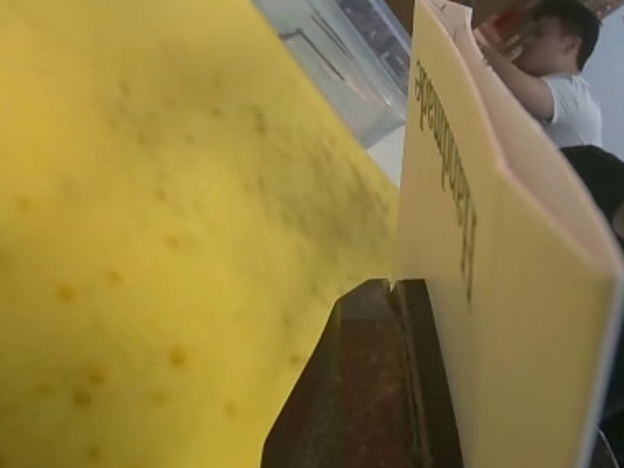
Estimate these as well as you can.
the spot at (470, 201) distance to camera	6 cm
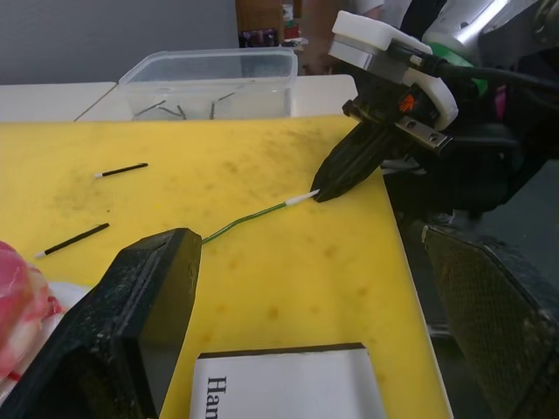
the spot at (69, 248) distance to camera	25 cm
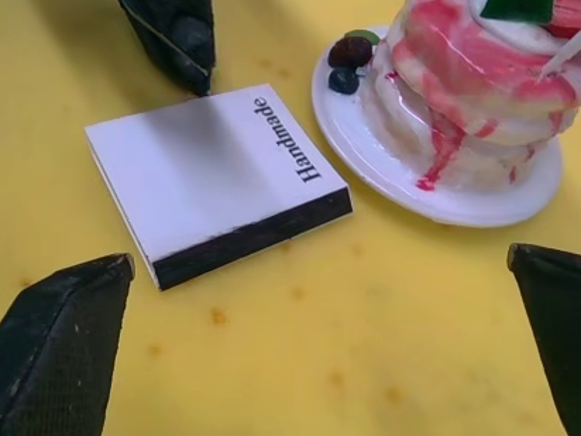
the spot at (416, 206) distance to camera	22 cm
